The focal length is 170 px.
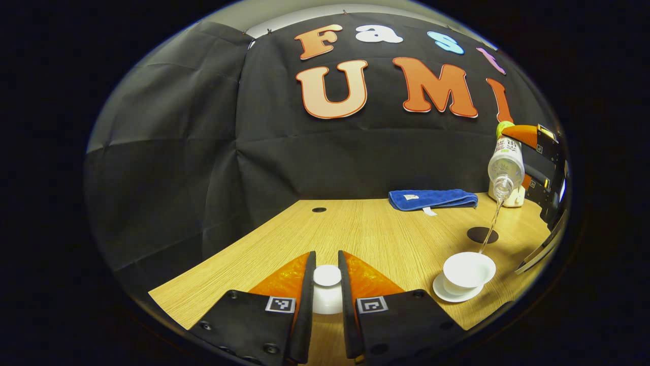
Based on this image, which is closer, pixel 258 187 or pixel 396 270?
pixel 396 270

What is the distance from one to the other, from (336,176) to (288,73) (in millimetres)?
595

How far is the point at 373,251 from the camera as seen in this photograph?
11.55 inches

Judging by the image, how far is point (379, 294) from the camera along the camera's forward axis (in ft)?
0.247

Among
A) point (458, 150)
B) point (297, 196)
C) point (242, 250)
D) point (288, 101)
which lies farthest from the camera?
point (297, 196)

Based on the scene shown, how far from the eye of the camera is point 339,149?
63.2 centimetres

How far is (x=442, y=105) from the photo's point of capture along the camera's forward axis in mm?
440

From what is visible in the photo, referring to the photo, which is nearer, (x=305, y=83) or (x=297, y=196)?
(x=305, y=83)

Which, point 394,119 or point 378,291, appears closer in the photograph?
point 378,291

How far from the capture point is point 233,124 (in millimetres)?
616

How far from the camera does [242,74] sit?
56.4 centimetres

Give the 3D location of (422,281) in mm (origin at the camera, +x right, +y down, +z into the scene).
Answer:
(148, 167, 174)

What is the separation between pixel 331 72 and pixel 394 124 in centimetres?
36.2

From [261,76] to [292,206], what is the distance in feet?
2.406

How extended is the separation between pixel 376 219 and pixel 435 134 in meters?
0.444

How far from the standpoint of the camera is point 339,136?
614 mm

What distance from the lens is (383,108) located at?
53.2 centimetres

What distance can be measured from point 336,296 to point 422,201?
21.82 inches

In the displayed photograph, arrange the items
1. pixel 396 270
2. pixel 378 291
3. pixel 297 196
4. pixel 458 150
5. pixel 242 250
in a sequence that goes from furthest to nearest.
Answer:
pixel 297 196 > pixel 458 150 > pixel 242 250 > pixel 396 270 > pixel 378 291

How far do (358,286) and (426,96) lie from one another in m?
0.713

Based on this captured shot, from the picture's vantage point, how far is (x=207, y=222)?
1.655 ft

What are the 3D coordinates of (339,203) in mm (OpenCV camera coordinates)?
(60, 85, 673)

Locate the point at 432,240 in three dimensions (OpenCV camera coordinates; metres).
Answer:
(0.238, 0.141, 0.286)
